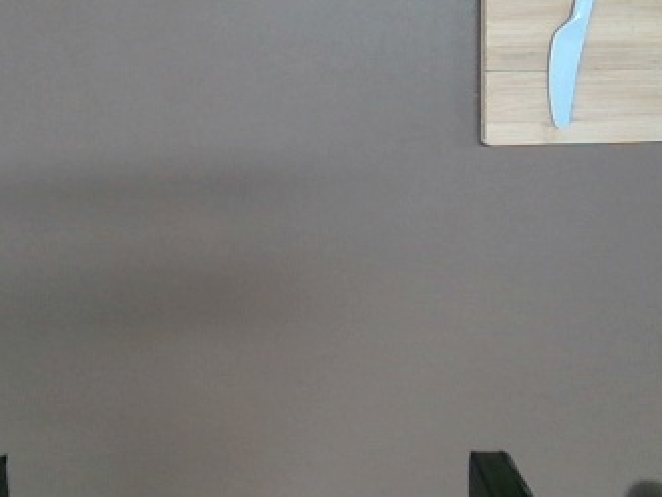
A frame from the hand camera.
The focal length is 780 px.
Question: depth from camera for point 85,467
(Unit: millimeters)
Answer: 656 mm

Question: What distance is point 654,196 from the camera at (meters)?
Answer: 0.618 m

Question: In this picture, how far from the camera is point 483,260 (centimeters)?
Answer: 62.6 cm

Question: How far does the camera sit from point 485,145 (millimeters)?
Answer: 605 mm

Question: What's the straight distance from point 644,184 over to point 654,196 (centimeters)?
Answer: 1.3 cm

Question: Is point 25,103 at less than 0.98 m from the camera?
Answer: yes

